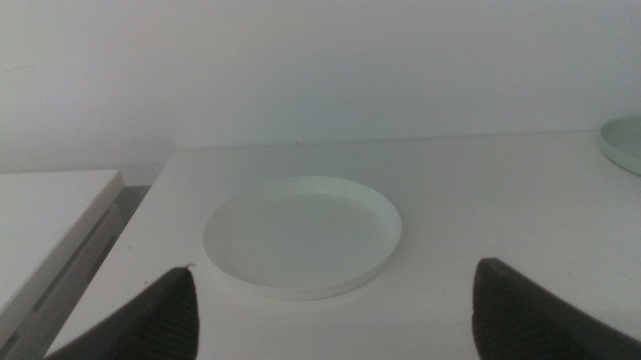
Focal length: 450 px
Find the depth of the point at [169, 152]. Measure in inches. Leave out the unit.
25.0
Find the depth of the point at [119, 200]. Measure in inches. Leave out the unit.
23.3
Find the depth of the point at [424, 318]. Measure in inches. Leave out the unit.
13.3
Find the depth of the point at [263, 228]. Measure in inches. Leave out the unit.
17.6
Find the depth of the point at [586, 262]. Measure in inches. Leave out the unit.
15.0
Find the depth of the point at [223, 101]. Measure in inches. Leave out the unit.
23.6
